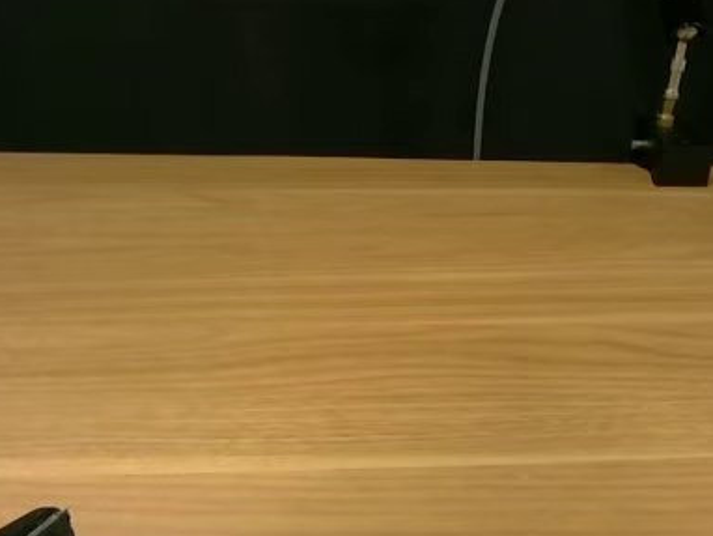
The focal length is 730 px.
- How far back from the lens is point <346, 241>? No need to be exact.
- 48 cm
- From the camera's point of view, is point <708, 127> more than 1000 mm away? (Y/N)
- N
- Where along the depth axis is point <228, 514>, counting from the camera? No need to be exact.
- 28 cm
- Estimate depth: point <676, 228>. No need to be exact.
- 51 cm
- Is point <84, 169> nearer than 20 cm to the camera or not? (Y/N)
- N
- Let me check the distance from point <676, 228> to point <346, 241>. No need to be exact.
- 24 cm
